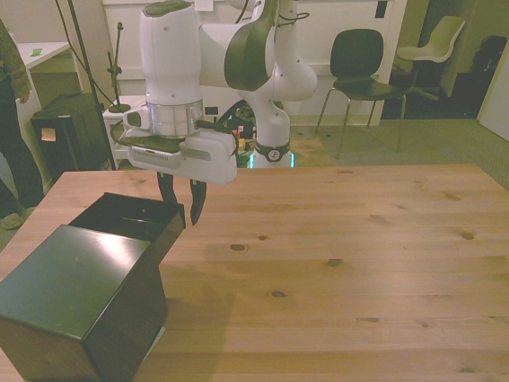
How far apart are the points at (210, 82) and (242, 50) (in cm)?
7.9
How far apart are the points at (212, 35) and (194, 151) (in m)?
0.173
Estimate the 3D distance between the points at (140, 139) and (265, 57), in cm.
23.8
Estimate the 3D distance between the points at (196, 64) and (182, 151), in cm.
13.3
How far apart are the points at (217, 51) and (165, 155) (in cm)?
17.8
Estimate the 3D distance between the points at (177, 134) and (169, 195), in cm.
13.7
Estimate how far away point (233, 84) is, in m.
0.542
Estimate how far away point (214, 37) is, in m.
0.523
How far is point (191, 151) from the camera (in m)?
0.547
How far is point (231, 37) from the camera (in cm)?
51.3
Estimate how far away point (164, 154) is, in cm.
57.2
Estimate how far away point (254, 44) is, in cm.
50.1
